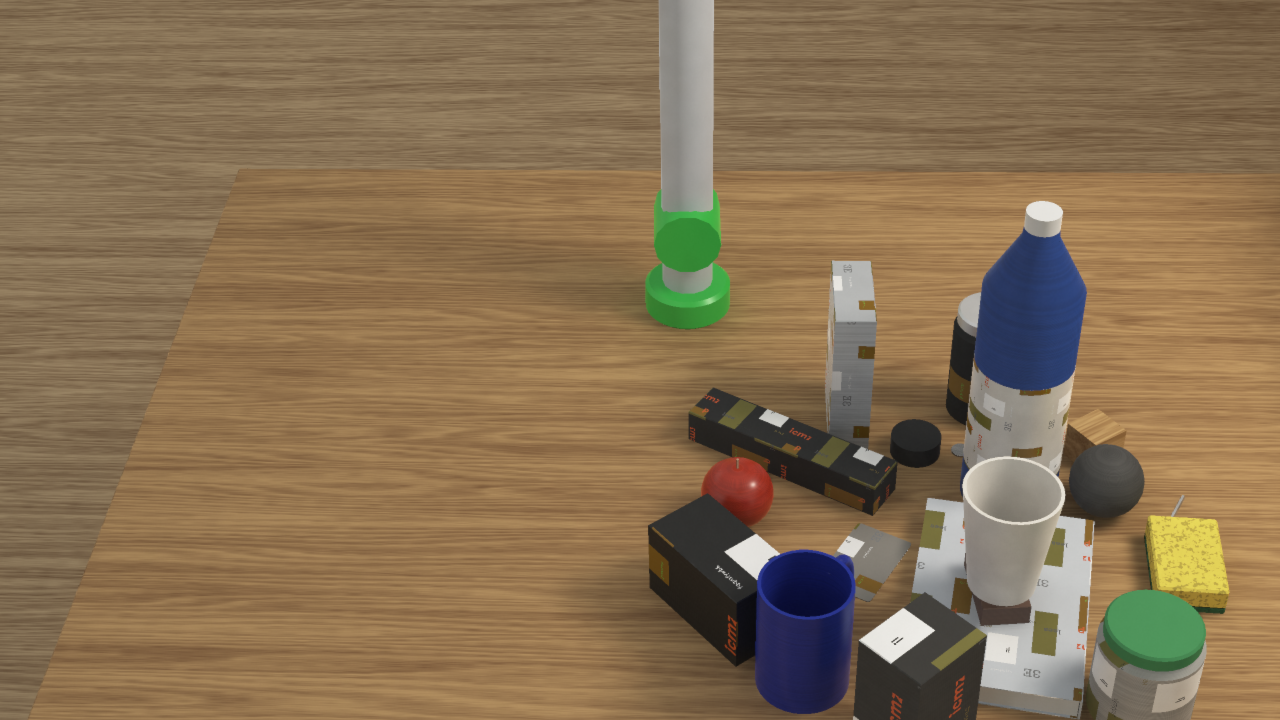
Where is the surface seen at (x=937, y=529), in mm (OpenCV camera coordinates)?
(265, 151, 1692)

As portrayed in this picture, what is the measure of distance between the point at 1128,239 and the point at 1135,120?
1.696 m

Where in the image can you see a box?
(850, 351)

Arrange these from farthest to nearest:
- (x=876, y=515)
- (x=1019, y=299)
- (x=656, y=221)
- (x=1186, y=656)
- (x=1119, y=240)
(x=1119, y=240) > (x=656, y=221) > (x=876, y=515) > (x=1019, y=299) > (x=1186, y=656)

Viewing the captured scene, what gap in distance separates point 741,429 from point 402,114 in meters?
2.129

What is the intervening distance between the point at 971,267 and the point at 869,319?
0.362 meters

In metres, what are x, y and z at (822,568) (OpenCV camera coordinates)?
(0.149, 0.171, 1.552)

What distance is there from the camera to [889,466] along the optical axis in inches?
68.40

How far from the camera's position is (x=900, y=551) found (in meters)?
1.701

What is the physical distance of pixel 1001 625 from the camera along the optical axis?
62.94 inches

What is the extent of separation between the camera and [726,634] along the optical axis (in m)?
1.586

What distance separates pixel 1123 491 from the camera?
5.538 ft

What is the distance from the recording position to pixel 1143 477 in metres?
1.705

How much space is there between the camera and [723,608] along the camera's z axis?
1.572 metres

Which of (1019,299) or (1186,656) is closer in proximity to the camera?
(1186,656)

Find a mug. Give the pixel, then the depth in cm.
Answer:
(800, 645), 150.5 cm

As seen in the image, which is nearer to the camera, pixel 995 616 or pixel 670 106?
pixel 995 616

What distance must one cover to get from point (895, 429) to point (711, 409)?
17.6cm

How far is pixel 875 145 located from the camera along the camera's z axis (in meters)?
3.631
